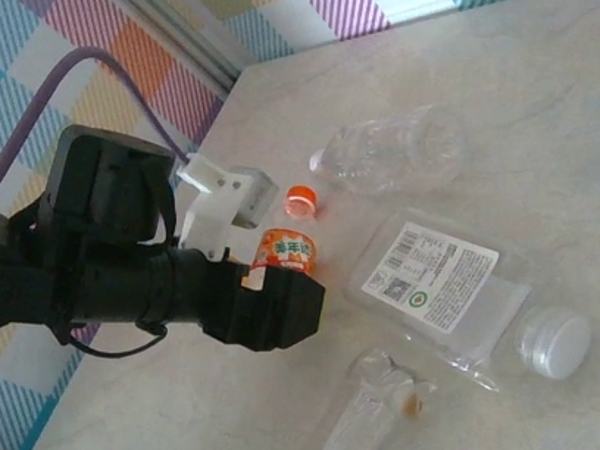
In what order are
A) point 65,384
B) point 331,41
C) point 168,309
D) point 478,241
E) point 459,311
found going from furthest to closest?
point 65,384 → point 331,41 → point 478,241 → point 168,309 → point 459,311

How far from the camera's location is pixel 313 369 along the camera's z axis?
47.1 cm

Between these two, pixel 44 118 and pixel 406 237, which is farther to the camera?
pixel 44 118

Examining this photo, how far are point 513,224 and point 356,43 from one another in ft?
1.219

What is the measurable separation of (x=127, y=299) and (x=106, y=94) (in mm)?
535

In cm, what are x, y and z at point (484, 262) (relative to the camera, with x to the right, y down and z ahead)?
(11.4, 2.3, 35.6)

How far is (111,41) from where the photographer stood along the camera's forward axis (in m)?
0.831

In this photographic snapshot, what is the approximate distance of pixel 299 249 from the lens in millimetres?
489

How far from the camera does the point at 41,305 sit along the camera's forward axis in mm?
344

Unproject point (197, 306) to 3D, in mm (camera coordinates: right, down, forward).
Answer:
(-73, 59, 411)

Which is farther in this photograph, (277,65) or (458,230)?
(277,65)

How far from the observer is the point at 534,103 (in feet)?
1.541

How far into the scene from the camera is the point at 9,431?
757mm

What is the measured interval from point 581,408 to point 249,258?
14.61 inches

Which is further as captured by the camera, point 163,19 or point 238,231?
point 163,19

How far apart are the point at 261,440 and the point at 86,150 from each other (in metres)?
0.272

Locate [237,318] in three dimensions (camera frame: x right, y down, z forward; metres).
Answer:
(-0.045, 0.067, 0.411)

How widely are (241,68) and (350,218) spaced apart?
47.4cm

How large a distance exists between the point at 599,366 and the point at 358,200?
274mm

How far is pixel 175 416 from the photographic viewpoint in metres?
0.557

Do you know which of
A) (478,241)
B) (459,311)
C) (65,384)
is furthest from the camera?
(65,384)

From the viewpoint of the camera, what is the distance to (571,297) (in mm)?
359

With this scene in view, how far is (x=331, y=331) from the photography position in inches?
18.95
